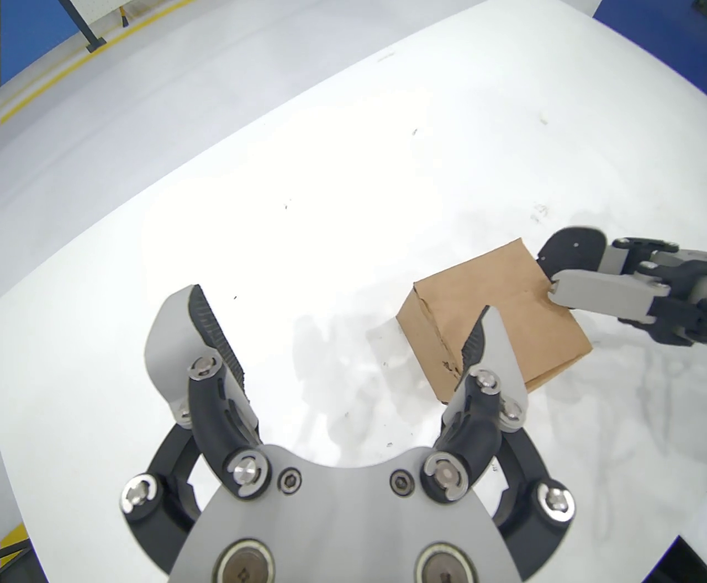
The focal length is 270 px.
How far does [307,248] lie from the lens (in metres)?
0.270

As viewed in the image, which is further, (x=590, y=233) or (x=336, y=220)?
(x=336, y=220)

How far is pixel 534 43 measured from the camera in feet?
1.164

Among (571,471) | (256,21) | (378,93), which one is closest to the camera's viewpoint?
(571,471)

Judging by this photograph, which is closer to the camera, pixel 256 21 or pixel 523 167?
pixel 523 167

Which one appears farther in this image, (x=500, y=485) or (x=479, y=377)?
(x=500, y=485)

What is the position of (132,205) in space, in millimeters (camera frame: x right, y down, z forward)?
(-250, -109, 301)

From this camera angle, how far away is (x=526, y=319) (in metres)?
0.156

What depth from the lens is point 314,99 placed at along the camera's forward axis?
33.8cm

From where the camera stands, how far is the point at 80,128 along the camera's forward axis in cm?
134.5

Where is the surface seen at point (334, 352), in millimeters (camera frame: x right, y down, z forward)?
(-8, 49, 236)

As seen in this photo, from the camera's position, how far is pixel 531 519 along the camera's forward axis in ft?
0.200

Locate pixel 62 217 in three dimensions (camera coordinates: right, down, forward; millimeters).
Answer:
(-1341, -383, 1167)

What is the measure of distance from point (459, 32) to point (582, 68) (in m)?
0.186

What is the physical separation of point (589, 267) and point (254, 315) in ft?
0.871

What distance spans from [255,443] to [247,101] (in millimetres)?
1692

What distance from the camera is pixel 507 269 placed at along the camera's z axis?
167 mm

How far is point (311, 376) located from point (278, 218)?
168 millimetres

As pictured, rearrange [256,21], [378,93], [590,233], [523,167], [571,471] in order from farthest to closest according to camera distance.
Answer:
[256,21]
[378,93]
[523,167]
[571,471]
[590,233]

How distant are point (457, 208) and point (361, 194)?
0.337 feet

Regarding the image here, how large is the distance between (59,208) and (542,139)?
6.109ft

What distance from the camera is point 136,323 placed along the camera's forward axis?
255 millimetres

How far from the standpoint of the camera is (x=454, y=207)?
0.903ft
